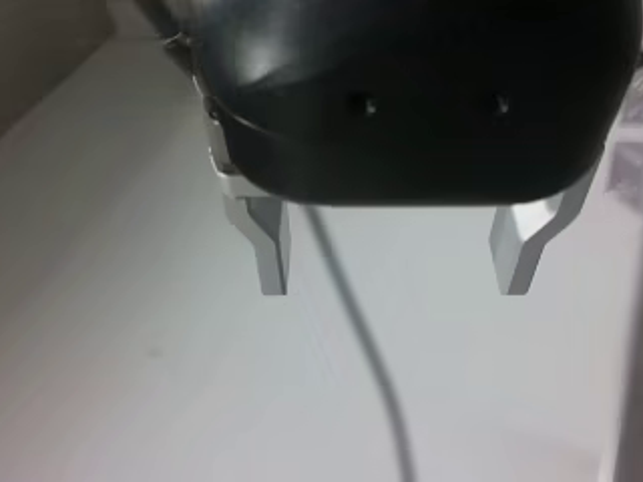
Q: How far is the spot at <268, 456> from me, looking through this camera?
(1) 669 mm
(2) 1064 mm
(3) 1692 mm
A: 2
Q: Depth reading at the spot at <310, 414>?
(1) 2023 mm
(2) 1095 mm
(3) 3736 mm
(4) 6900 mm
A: 2
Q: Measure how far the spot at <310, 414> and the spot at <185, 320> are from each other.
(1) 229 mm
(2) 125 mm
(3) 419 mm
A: 3
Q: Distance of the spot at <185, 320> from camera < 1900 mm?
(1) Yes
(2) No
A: 1
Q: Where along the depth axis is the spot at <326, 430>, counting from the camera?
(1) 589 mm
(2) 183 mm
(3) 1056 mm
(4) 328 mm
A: 3
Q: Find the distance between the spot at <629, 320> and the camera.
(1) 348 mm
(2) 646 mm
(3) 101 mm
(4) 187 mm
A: 1
